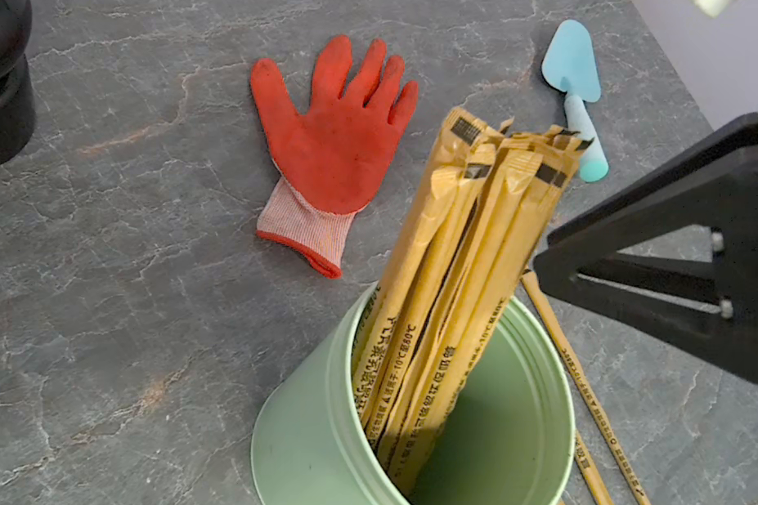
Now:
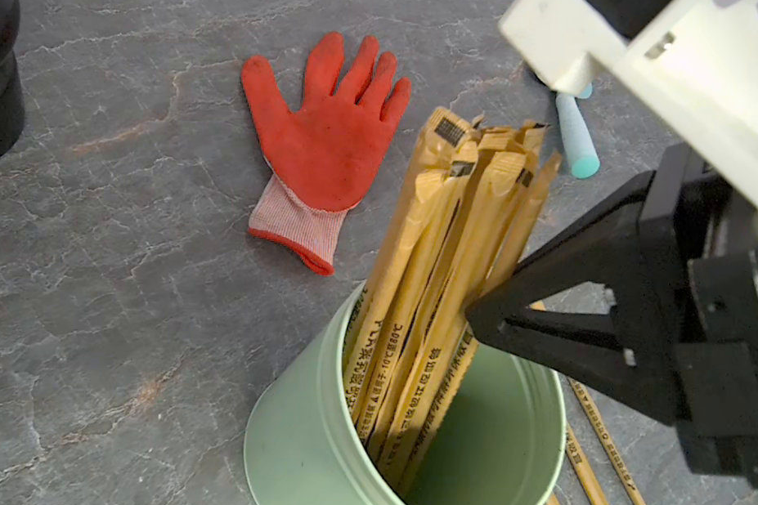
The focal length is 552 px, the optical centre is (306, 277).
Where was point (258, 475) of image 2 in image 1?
[265, 477]
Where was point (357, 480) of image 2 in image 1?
[365, 482]
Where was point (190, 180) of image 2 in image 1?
[199, 183]
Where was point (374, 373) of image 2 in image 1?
[386, 374]
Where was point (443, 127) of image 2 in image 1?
[459, 126]
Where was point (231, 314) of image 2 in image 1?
[239, 316]
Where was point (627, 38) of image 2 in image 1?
moved
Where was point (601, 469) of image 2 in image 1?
[609, 474]
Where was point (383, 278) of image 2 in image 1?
[397, 275]
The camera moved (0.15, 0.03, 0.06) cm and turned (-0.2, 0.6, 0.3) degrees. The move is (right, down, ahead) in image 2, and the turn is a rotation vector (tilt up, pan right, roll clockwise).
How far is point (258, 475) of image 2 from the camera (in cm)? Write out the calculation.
In image 1: (265, 477)
Lens distortion: small, but non-square pixels can throw off triangulation
Estimated depth ~ 30.7 cm
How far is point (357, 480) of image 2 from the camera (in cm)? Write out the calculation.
In image 1: (365, 482)
Lens distortion: small, but non-square pixels can throw off triangulation
Estimated depth ~ 19.6 cm
